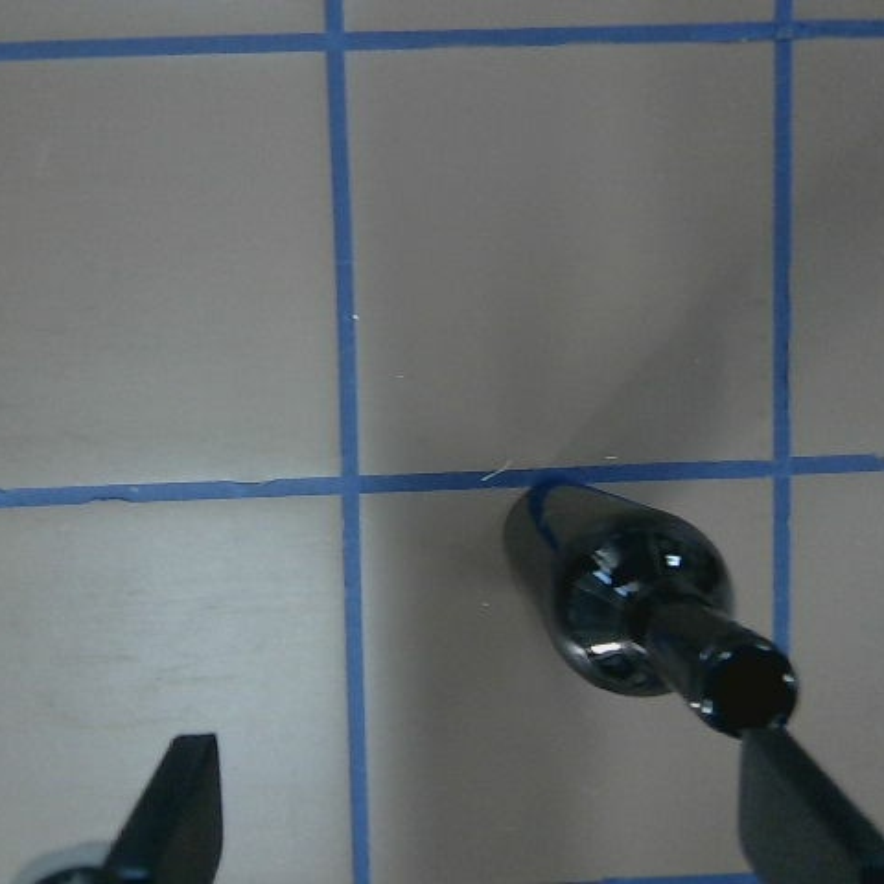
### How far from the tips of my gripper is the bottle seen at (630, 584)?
6.5 in

